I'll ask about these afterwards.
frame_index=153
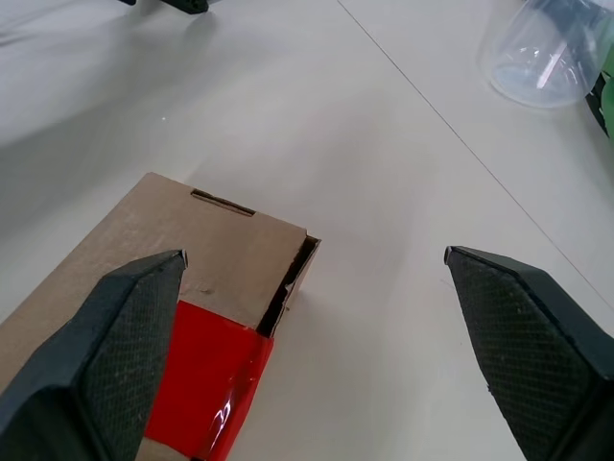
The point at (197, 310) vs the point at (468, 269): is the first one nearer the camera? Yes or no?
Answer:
no
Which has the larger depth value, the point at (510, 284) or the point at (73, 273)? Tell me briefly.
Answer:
The point at (73, 273) lies farther out.
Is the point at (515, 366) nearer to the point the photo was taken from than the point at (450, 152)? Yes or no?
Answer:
yes
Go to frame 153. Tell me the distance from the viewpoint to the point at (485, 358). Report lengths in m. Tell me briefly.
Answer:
I'd say 0.083 m.
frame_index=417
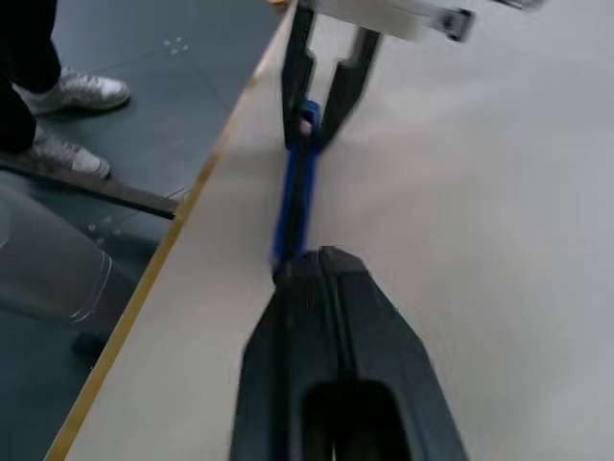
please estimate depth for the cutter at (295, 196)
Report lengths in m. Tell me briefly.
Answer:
That's 0.189 m.
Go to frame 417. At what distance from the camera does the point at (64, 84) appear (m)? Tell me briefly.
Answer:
0.960 m from the camera.
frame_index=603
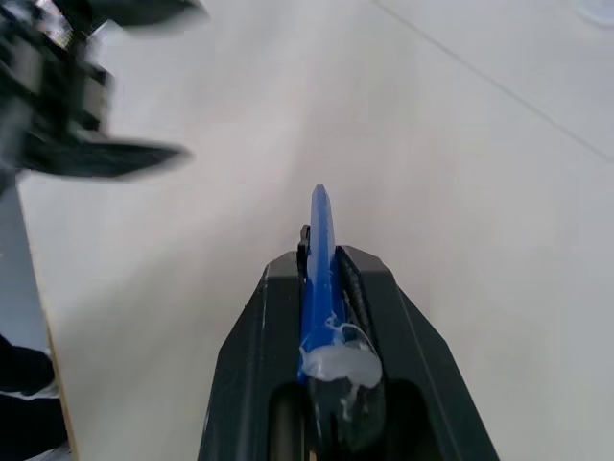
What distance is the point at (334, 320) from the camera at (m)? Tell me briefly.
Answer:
Roughly 0.066 m from the viewpoint.
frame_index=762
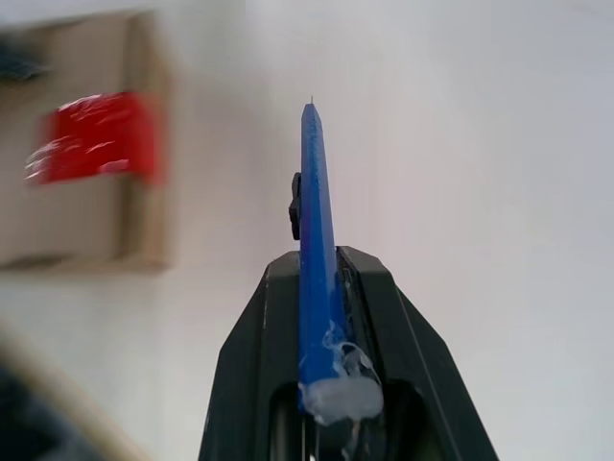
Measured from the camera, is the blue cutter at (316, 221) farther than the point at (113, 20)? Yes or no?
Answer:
no
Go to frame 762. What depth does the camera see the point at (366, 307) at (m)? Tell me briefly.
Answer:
Estimated at 0.067 m.
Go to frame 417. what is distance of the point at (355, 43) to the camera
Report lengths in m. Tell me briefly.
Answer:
0.184 m, roughly.
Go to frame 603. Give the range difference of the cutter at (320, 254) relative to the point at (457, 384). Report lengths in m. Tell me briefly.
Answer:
0.023 m.
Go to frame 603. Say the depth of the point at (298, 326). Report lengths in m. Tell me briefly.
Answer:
0.065 m.
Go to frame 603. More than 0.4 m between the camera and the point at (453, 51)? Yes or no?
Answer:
no
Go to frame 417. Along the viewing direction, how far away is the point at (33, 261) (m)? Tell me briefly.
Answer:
Approximately 0.316 m.
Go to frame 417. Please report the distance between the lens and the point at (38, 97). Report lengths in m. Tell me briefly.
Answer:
Roughly 0.945 m from the viewpoint.
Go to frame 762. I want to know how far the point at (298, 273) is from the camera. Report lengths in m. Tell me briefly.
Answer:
The depth is 0.074 m.
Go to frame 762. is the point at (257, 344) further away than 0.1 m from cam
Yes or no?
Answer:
no
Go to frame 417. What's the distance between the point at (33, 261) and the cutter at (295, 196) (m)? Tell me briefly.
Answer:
About 0.258 m, straight-line.
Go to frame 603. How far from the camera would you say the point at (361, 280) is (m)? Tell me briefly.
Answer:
It's 0.074 m away.
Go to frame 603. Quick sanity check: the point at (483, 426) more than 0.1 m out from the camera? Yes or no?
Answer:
no
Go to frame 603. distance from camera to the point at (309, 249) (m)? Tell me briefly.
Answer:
That's 0.088 m.
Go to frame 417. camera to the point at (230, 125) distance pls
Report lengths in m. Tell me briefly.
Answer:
0.215 m, roughly.
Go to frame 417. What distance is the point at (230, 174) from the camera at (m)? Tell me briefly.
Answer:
The camera is 0.201 m from the point at (230, 174).
